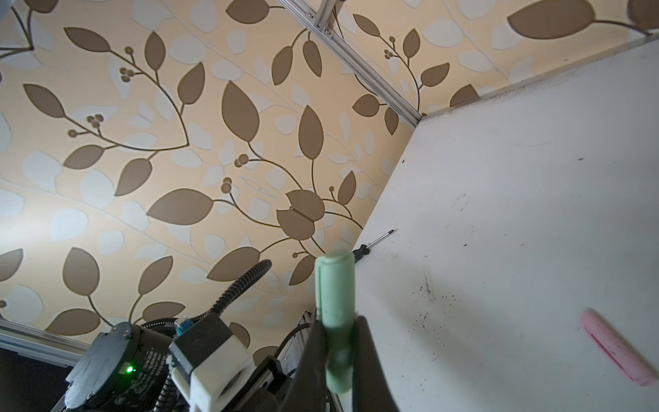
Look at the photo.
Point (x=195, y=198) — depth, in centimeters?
64

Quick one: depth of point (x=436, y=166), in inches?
23

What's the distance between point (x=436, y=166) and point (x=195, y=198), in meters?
0.65

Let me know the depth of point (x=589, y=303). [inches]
10

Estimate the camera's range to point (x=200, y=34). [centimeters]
61

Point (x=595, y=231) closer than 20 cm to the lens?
No

